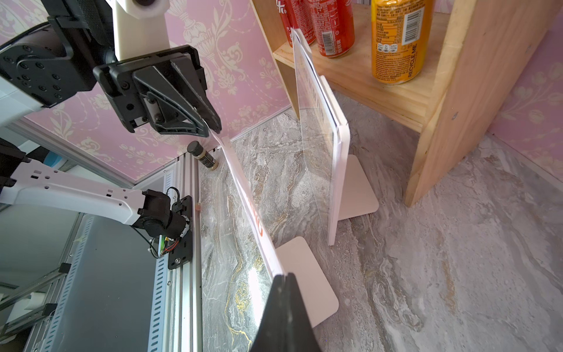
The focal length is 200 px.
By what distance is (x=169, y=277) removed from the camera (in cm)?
51.9

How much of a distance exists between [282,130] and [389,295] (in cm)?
48.2

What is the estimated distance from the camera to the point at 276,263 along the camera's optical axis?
0.109 m

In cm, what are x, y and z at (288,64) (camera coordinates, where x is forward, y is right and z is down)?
(44.1, 1.4, -22.6)

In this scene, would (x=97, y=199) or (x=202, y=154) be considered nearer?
(x=97, y=199)

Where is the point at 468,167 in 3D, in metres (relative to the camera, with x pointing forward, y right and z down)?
(0.395, 0.374, -0.010)

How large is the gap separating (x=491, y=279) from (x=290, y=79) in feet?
1.778

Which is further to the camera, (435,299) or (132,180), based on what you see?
(132,180)

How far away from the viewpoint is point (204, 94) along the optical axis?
0.203 m

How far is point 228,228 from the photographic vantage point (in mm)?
532

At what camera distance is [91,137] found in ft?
2.117

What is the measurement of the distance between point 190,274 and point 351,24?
0.615 m

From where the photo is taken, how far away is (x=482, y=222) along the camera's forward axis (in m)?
0.344

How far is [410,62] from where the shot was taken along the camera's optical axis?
0.824ft

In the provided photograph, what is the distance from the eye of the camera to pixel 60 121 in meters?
0.590

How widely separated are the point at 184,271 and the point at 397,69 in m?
0.604

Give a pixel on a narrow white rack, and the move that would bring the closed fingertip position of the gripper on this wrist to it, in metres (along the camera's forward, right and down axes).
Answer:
(308, 274), offset (0.306, 0.053, 0.141)

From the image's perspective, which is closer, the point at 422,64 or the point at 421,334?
the point at 422,64
